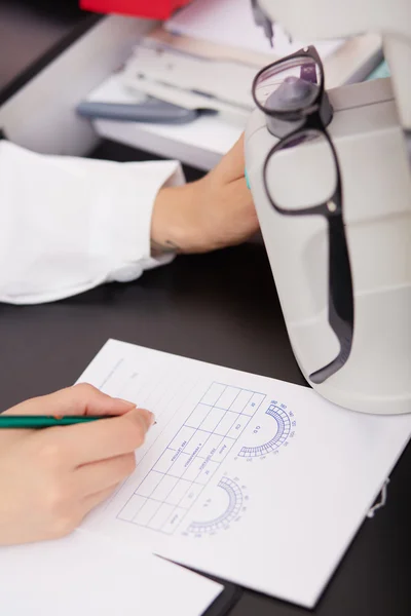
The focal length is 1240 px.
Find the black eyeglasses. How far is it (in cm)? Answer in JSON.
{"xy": [311, 176], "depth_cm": 73.0}
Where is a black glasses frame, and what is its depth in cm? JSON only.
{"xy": [321, 209], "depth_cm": 73.4}
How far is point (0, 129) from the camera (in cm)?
109.3
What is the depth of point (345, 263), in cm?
74.8
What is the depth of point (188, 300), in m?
0.95
